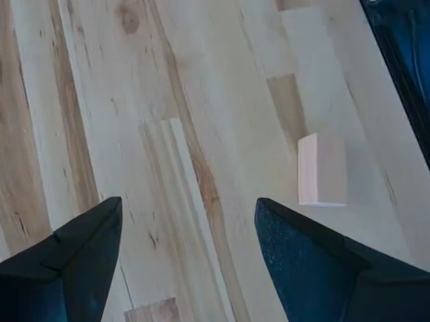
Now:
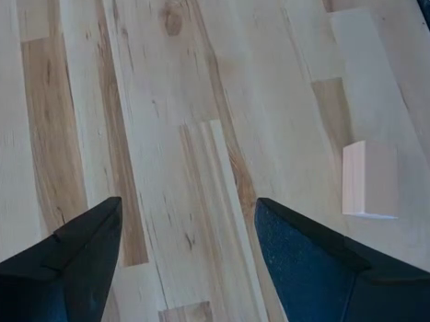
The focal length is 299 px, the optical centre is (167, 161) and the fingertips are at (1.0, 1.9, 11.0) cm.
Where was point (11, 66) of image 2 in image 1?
out of view
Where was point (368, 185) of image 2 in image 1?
[321, 176]
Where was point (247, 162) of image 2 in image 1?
[207, 158]
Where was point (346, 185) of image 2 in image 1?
[302, 176]
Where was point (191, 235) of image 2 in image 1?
[155, 234]
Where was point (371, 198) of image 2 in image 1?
[325, 188]
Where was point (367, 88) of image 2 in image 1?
[318, 83]
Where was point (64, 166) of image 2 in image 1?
[21, 168]
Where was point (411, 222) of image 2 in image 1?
[359, 208]
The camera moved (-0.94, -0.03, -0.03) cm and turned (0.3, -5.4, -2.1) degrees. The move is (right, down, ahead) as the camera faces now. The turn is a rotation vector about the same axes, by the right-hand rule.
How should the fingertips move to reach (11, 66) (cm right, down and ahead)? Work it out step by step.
In image 1: out of view, so can't triangulate
Depth: about 28.5 cm
Right of the camera = (x - centre x) * depth / focal length = (11 - 167) * 28.5 / 299 = -14.9 cm
Down from the camera = (y - centre y) * depth / focal length = (66 - 161) * 28.5 / 299 = -9.1 cm
Offset = (right, down, depth) - fingertips = (-14.9, -9.1, 28.5) - (1.0, 1.9, 11.0) = (-15.9, -11.0, 17.5) cm
Between the fingers? no
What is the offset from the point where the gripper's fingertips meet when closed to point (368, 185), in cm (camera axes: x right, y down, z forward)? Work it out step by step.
In image 1: (321, 176)
Lens distortion: small, but the parallax is too slight for a reliable depth
Depth: about 23.2 cm
Right of the camera: about 15.8 cm
Down from the camera: about 2.0 cm
Offset = (right, down, depth) - fingertips = (15.8, 2.0, 23.2) - (1.0, 1.9, 11.0) = (14.8, 0.1, 12.2) cm
Between the fingers? no
